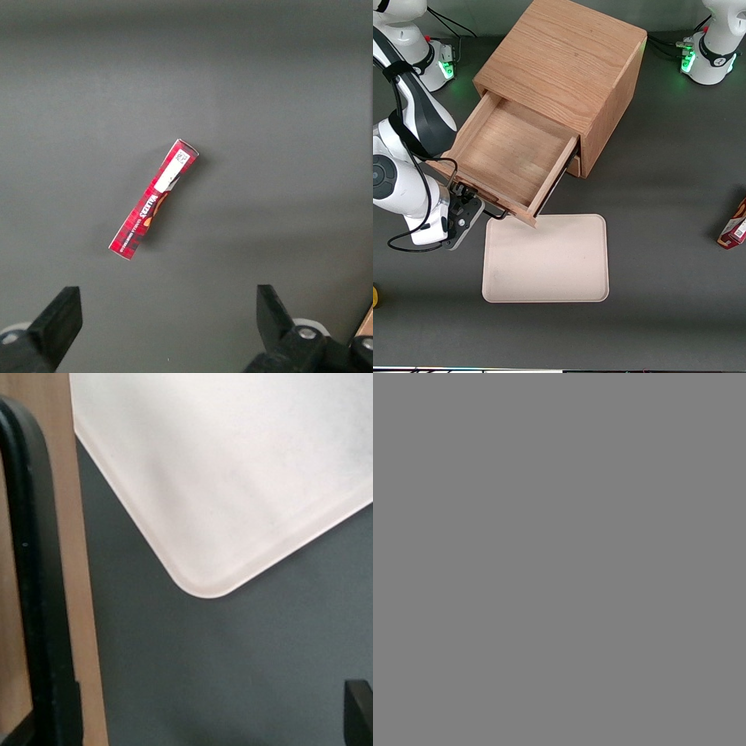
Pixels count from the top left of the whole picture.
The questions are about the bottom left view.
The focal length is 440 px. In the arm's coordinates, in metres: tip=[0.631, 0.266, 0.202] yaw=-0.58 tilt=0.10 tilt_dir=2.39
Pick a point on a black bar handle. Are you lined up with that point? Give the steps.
Black bar handle: at (37, 559)
Going straight down, the gripper lands at: (251, 570)
Error right in the picture ≈ -0.033 m
Error up in the picture ≈ 0.054 m
Picture right, in the arm's axes = (cos(yaw), sin(yaw)) = (cos(-0.58), sin(-0.58)) = (0.836, -0.548)
Picture up, in the arm's axes = (-sin(yaw), cos(yaw)) = (0.548, 0.836)
Move = error right · picture right + error up · picture up = -0.033 · (0.836, -0.548) + 0.054 · (0.548, 0.836) = (0.002, 0.063) m
Goal = tip + move = (0.631, 0.266) + (0.002, 0.063) = (0.633, 0.329) m
Length of the move = √(0.002² + 0.063²) = 0.063 m
Lined up (within 0.02 m)? 0.063 ≥ 0.02, so no
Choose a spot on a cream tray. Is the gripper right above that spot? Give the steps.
Cream tray: at (255, 411)
Going straight down, the gripper lands at: (251, 570)
Error right in the picture ≈ 0.006 m
Error up in the picture ≈ 0.129 m
Picture right, in the arm's axes = (cos(yaw), sin(yaw)) = (cos(-0.58), sin(-0.58)) = (0.836, -0.548)
Picture up, in the arm's axes = (-sin(yaw), cos(yaw)) = (0.548, 0.836)
Move = error right · picture right + error up · picture up = 0.006 · (0.836, -0.548) + 0.129 · (0.548, 0.836) = (0.076, 0.105) m
Goal = tip + move = (0.631, 0.266) + (0.076, 0.105) = (0.707, 0.371) m
Length of the move = √(0.076² + 0.105²) = 0.130 m
Lined up (within 0.02 m)? 0.130 ≥ 0.02, so no
